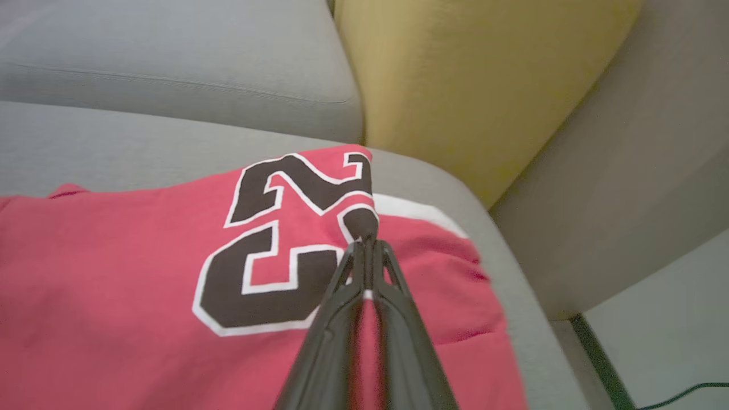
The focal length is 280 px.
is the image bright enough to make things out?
Yes, the lighting is soft and even, and the main things are easy to make out.
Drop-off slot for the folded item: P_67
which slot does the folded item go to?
P_67
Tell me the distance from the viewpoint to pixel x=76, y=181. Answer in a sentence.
The distance between the lens and pixel x=76, y=181 is 18.7 cm.
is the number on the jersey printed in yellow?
No, the number is black with a white outline.
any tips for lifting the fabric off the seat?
Pinch a fold firmly, lift slowly
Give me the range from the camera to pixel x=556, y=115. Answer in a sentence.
Seen from the camera, pixel x=556, y=115 lies at a depth of 45.1 cm.
